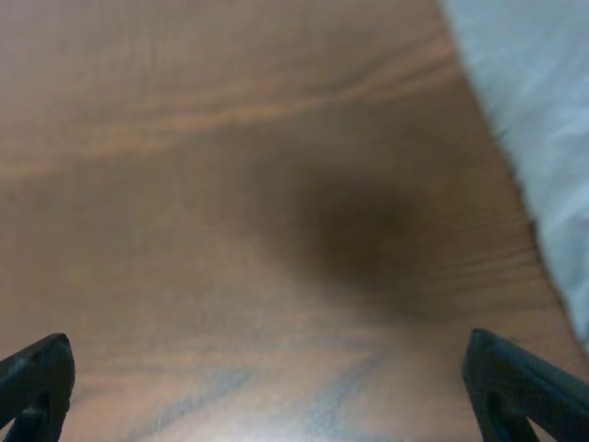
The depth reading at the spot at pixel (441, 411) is 0.235 meters.
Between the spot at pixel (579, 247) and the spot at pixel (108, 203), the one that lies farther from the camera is the spot at pixel (108, 203).
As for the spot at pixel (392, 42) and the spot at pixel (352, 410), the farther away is the spot at pixel (392, 42).
